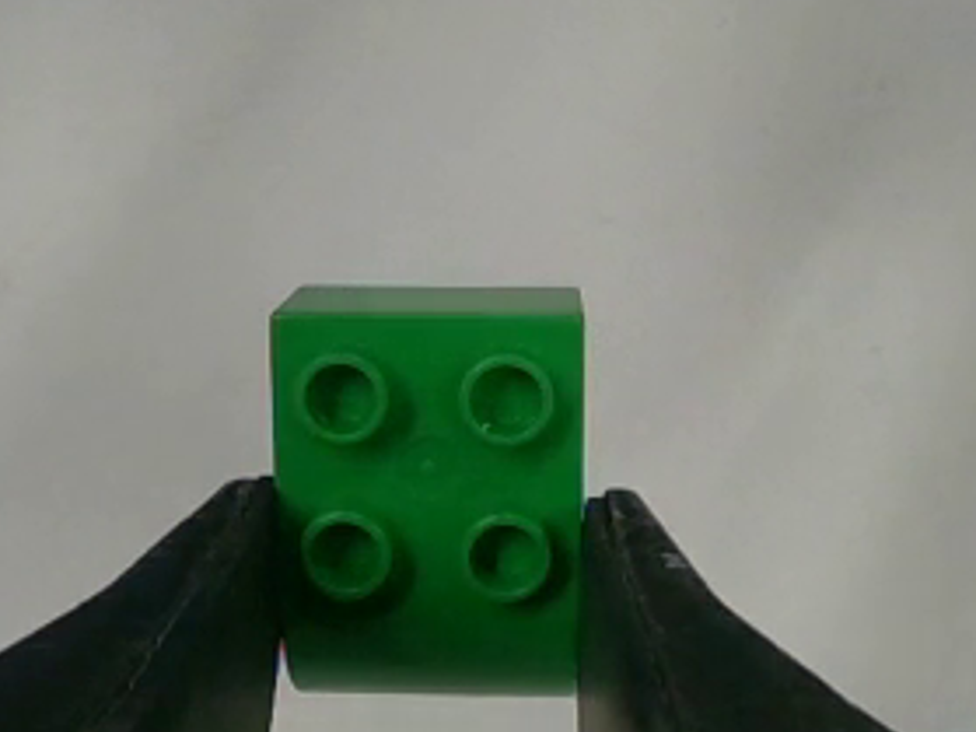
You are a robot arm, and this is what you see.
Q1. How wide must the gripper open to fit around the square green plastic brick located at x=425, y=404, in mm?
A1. ~30 mm

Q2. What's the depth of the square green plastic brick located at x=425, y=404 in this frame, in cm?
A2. ~13.2 cm

